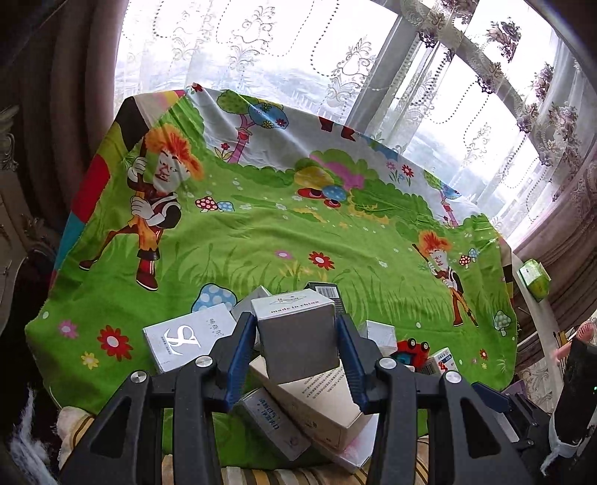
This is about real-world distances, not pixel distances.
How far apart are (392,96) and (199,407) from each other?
0.682 metres

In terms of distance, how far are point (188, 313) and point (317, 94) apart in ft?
1.805

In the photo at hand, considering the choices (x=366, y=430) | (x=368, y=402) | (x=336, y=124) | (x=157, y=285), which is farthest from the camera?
(x=336, y=124)

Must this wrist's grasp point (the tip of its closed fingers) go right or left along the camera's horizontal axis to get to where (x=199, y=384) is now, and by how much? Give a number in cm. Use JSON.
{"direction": "left", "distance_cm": 3.2}

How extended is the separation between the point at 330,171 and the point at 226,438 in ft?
1.664

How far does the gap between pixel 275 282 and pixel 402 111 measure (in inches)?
22.42

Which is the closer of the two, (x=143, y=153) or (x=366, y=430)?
(x=366, y=430)

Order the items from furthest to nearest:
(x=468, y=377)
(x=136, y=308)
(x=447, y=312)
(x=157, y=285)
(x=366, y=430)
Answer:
(x=447, y=312)
(x=468, y=377)
(x=157, y=285)
(x=136, y=308)
(x=366, y=430)

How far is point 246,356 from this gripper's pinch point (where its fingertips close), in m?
0.042

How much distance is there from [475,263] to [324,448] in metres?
0.542

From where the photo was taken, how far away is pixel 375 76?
42.6 centimetres

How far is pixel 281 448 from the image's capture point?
13.7 cm

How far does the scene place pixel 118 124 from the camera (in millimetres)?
175

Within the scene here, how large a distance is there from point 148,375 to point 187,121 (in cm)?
40.1

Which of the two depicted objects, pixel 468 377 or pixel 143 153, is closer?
pixel 143 153

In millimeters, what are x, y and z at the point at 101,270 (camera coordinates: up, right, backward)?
(-12, -196, -173)

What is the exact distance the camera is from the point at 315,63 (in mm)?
385

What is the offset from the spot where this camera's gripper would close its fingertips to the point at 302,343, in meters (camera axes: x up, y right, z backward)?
(-0.008, 0.004, 0.022)

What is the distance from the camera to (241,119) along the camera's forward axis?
425 millimetres

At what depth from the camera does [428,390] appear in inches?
2.49

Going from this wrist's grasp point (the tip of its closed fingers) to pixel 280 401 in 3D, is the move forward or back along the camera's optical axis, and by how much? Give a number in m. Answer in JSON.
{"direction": "forward", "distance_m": 0.028}

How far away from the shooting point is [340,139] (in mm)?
501

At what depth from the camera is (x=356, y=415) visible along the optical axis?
0.389 ft

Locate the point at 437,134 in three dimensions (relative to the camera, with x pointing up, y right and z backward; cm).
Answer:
(36.4, 41.8, -50.7)

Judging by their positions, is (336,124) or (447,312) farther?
(336,124)

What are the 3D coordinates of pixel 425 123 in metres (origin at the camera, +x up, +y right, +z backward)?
(0.383, 0.373, -0.494)

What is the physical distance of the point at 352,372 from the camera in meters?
0.081
